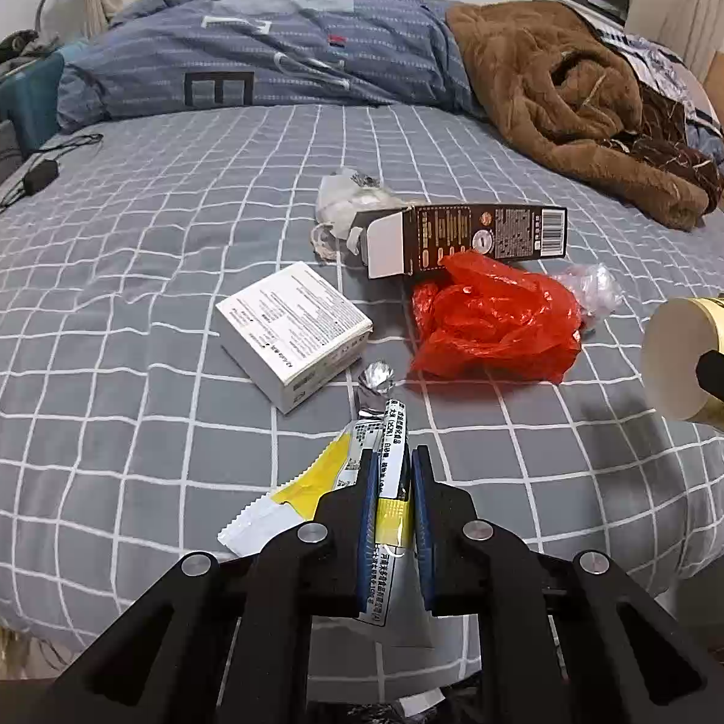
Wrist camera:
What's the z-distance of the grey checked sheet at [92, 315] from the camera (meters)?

0.227

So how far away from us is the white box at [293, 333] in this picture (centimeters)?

20.3

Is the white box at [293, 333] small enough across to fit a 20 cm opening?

Yes.

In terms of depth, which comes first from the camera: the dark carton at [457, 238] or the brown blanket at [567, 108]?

dark carton

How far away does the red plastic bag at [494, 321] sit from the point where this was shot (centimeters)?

19.9

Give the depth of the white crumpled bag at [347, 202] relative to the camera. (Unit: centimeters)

30.8

